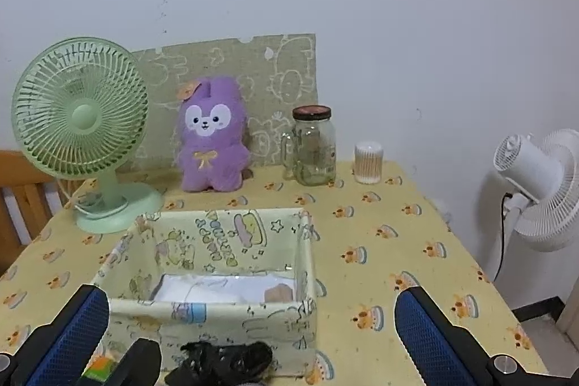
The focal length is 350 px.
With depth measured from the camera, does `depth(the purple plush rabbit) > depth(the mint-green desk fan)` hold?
yes
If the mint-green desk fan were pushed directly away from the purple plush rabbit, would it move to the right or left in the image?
left
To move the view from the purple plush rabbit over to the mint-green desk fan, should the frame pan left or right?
left
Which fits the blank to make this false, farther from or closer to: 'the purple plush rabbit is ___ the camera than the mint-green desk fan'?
closer to
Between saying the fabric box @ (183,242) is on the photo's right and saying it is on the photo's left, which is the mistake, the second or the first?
the first
